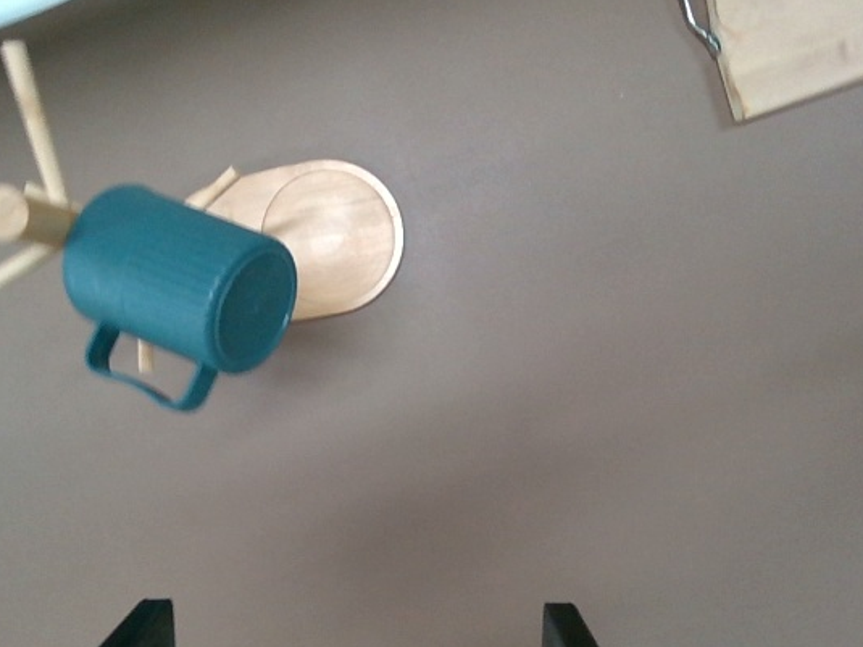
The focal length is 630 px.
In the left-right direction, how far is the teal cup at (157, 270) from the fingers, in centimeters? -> left: 11.1 cm
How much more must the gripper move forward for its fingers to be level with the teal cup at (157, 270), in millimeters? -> 156 mm
